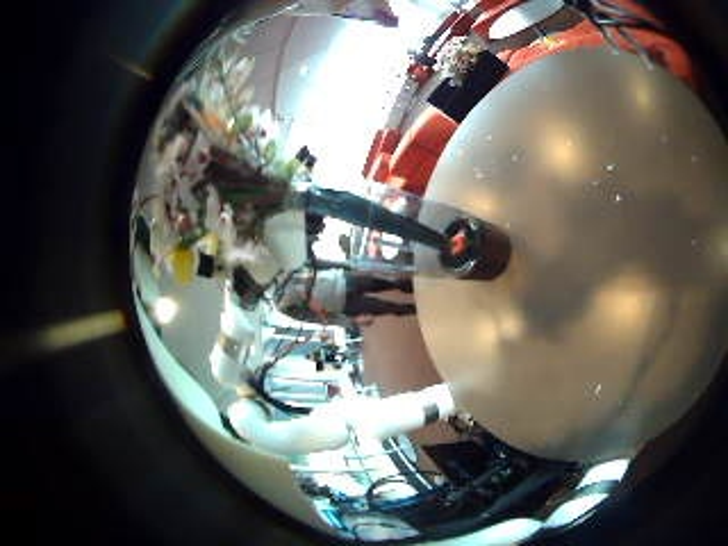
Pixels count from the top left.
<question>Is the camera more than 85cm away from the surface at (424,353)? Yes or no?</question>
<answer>Yes.</answer>
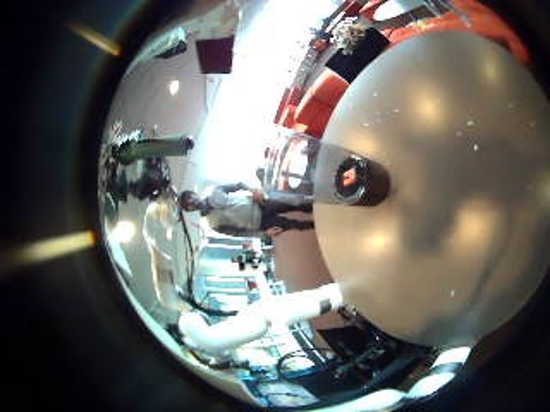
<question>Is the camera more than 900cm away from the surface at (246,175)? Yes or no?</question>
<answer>No.</answer>
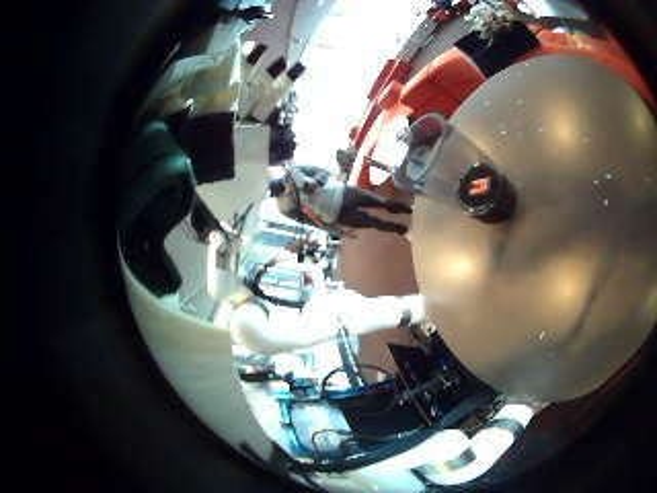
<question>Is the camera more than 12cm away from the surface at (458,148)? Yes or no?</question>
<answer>Yes.</answer>
